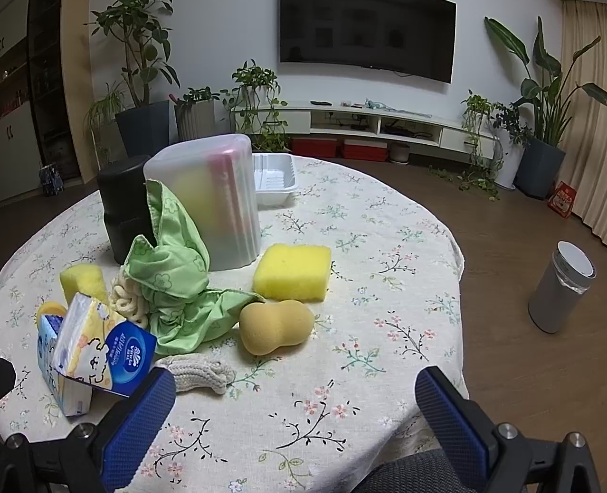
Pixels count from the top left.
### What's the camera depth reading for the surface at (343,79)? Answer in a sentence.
The range from the camera to the surface at (343,79) is 6.4 ft.

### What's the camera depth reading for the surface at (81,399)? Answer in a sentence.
The range from the camera to the surface at (81,399) is 0.5 ft.

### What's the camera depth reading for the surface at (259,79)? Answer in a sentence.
The range from the camera to the surface at (259,79) is 5.7 ft.

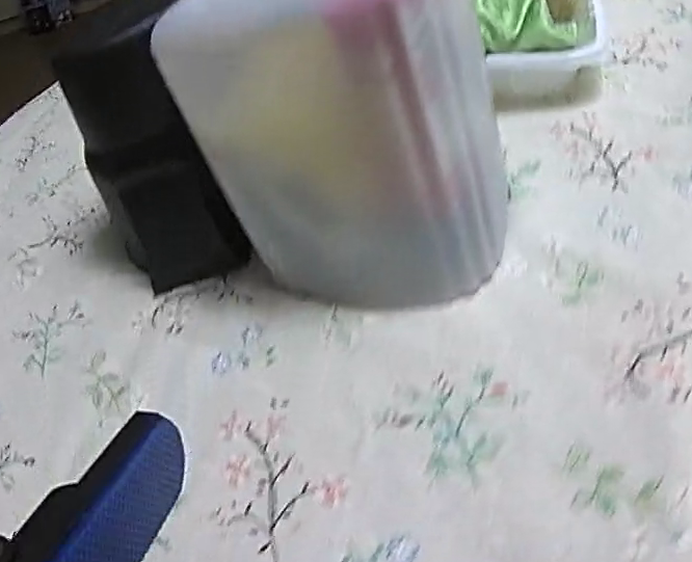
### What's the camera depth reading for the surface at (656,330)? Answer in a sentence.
The range from the camera to the surface at (656,330) is 0.7 ft.

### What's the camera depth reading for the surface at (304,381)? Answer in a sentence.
The range from the camera to the surface at (304,381) is 0.8 ft.

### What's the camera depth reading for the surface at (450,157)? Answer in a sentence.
The range from the camera to the surface at (450,157) is 0.7 ft.

